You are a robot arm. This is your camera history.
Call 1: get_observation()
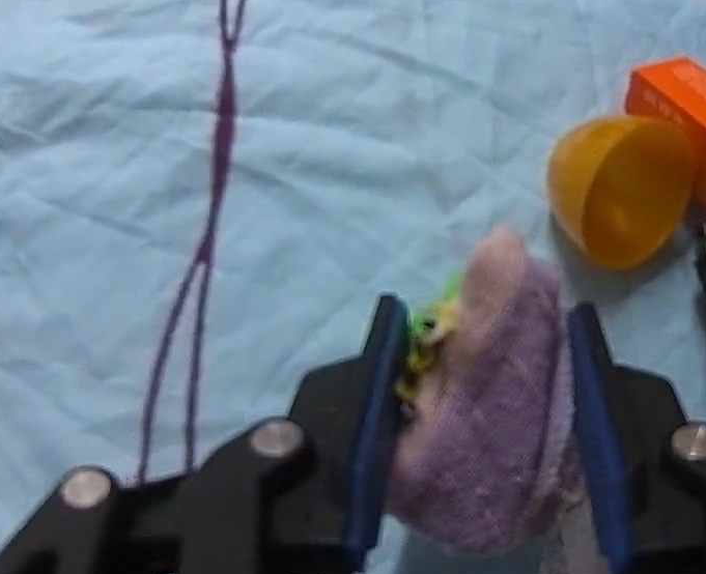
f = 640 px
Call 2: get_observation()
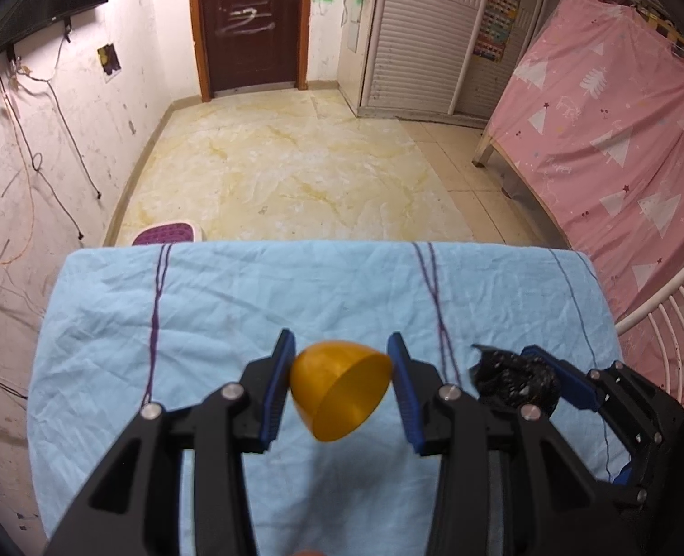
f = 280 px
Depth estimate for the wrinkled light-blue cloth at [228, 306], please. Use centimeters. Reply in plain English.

Looks like 17.7 cm.

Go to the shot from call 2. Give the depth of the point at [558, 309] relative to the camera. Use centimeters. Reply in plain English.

Looks like 20.3 cm.

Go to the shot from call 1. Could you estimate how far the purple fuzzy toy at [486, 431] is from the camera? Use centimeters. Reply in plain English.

I'd say 10.6 cm.

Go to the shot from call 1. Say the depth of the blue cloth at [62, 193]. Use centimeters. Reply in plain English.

Depth: 18.0 cm.

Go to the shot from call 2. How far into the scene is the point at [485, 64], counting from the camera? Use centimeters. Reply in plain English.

Looks like 146.2 cm.

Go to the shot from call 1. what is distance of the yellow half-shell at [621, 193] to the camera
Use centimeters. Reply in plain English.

It's 15.0 cm away.

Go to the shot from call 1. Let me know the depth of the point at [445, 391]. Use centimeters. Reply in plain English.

About 10.9 cm.

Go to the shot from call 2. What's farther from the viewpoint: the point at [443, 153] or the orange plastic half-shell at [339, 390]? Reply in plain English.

The point at [443, 153] is further away.

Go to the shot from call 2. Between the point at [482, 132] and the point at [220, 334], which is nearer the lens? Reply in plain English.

The closer one is the point at [220, 334].

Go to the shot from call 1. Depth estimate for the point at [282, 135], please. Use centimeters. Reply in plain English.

Approximately 18.6 cm.

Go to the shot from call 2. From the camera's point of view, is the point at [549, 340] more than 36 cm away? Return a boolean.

false

